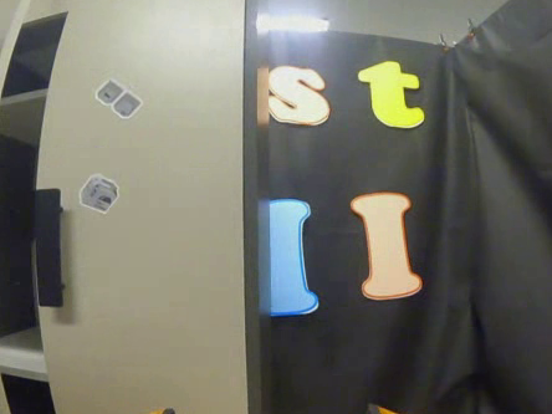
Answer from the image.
| farther one between the spot at x=400, y=182 and the spot at x=156, y=271 | The spot at x=400, y=182. |
| depth of the spot at x=328, y=223 | 964 millimetres. |
| the spot at x=368, y=164 camera distance | 1032 millimetres. |
